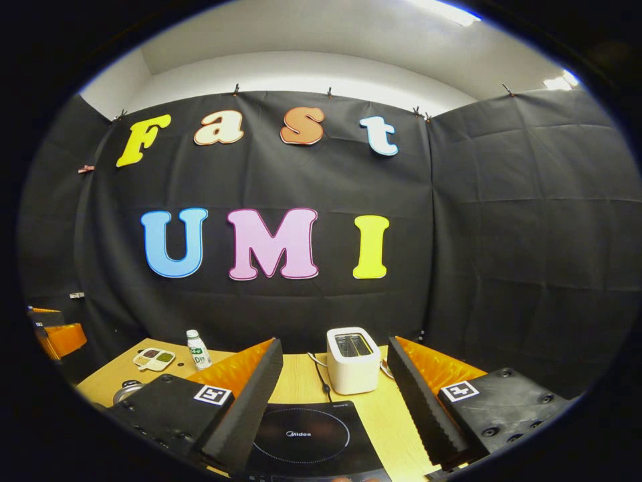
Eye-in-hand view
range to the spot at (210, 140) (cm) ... 82.6
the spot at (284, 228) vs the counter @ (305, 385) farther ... spot at (284, 228)
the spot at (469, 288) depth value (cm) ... 82.3
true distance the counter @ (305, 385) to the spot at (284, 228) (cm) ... 70.9
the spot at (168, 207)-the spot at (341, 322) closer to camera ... spot at (168, 207)
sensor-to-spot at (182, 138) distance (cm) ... 77.9
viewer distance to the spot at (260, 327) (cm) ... 89.3
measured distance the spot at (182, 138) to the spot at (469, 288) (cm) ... 162.0
